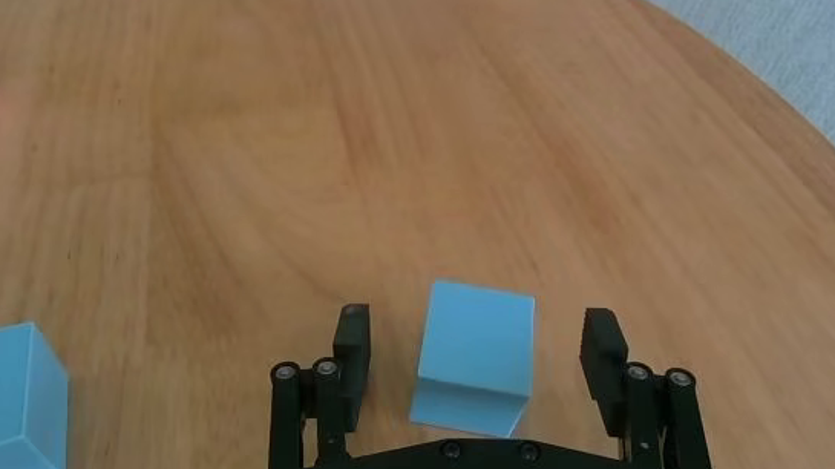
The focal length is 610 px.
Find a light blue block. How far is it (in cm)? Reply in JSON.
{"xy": [474, 354], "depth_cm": 16.0}
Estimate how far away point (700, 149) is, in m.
0.28
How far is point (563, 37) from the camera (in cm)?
33.2
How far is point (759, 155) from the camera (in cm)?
28.0
